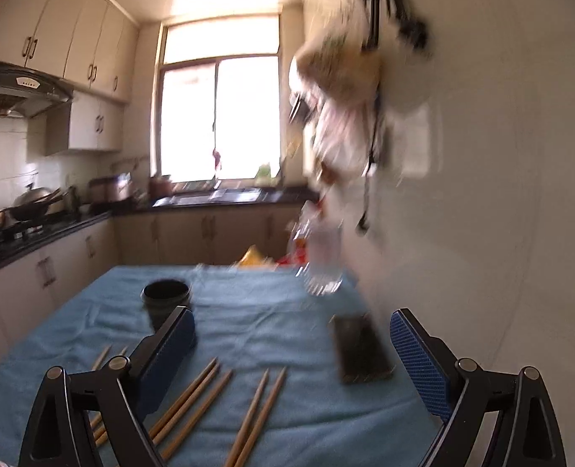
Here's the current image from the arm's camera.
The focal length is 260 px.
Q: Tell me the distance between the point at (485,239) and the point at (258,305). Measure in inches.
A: 16.9 inches.
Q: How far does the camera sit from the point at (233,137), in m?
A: 2.068 meters.
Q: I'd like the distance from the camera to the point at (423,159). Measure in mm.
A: 444 millimeters.
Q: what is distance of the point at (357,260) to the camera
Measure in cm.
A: 89.2 centimeters.
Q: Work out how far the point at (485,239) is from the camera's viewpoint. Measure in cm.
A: 28.7 centimeters.
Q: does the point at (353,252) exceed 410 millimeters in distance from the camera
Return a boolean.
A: True
